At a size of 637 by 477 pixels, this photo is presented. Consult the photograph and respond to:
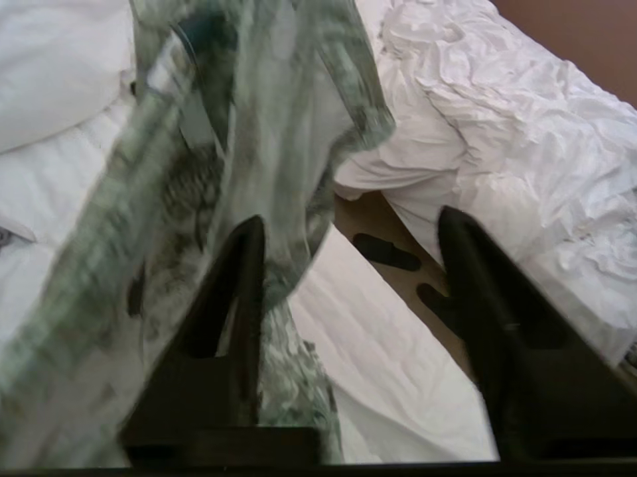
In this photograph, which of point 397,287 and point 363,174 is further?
point 397,287

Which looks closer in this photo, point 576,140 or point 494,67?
point 576,140

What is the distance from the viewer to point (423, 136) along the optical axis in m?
1.167

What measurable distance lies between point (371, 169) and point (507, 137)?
378 millimetres

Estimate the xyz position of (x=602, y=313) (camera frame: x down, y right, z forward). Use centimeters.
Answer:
(18.1, 68.0, 102.0)

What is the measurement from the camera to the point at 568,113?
1.185 metres

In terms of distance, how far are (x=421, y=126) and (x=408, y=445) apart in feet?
2.730

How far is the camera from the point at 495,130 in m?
1.074

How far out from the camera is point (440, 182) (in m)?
1.194

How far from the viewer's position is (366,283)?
32.18 inches

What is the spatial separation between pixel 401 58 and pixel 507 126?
14.73 inches

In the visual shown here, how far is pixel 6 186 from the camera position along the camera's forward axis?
0.737 m

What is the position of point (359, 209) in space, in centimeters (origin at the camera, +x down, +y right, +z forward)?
(-11.7, 16.3, 175.7)

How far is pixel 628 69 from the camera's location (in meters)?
2.182

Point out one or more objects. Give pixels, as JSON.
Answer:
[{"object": "blurred shirt", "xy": [188, 199]}]

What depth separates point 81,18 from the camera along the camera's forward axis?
0.787 meters

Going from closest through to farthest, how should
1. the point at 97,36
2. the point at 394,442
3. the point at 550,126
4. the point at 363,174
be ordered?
the point at 394,442 < the point at 97,36 < the point at 550,126 < the point at 363,174

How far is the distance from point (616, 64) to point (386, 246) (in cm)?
164.6
